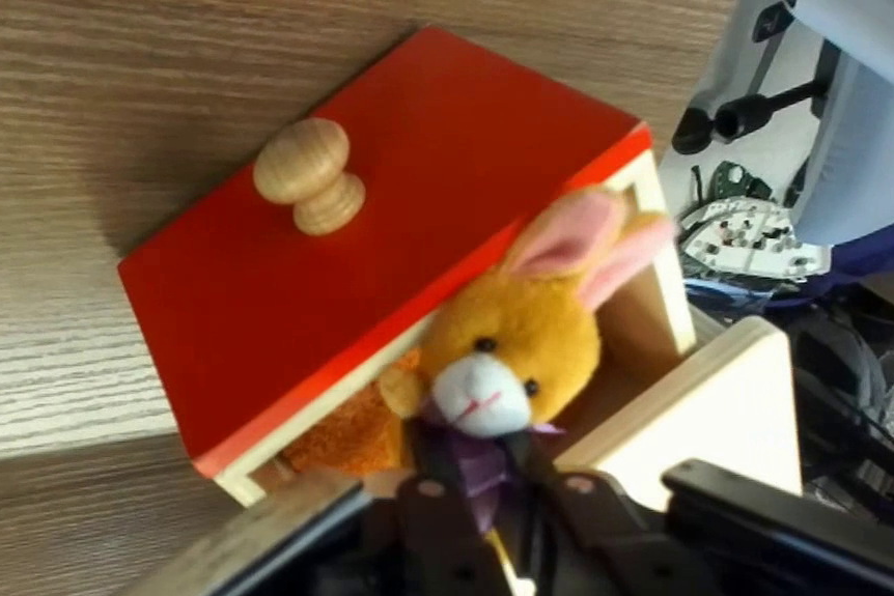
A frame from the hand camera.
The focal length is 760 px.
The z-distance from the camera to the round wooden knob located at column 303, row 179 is 17.9 centimeters.
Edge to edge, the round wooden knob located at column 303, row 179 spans 2.7 centimeters.
